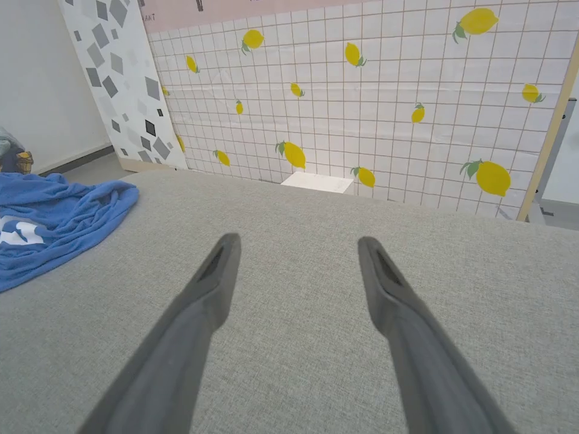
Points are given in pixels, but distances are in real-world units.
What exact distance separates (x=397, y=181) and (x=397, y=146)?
10.6 cm

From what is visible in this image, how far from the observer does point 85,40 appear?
4.025 ft

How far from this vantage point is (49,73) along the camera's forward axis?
1.54 metres

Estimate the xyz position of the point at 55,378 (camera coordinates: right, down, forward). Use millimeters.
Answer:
(-187, 130, 231)

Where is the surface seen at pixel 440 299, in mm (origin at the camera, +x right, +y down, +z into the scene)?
(128, 70, 251)

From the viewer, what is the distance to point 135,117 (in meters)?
1.33

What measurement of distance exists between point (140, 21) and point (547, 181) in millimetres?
1415

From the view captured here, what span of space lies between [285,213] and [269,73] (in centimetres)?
67.2

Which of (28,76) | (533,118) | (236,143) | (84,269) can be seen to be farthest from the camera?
(28,76)

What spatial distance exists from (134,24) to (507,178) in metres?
1.30

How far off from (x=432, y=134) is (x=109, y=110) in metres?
1.41

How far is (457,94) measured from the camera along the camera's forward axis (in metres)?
0.70

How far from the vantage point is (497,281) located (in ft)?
0.86

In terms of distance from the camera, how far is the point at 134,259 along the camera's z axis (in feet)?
1.11

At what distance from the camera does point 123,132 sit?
56.54 inches

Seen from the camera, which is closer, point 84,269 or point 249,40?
point 84,269

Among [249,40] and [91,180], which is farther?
[91,180]

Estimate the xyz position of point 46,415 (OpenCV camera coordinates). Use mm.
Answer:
(-178, 145, 210)

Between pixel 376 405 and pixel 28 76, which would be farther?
pixel 28 76

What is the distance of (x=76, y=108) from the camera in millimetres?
1702

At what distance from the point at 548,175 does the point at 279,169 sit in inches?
31.45

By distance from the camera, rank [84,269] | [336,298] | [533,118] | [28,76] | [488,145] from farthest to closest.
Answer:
[28,76], [488,145], [533,118], [84,269], [336,298]

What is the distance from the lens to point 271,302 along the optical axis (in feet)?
0.87
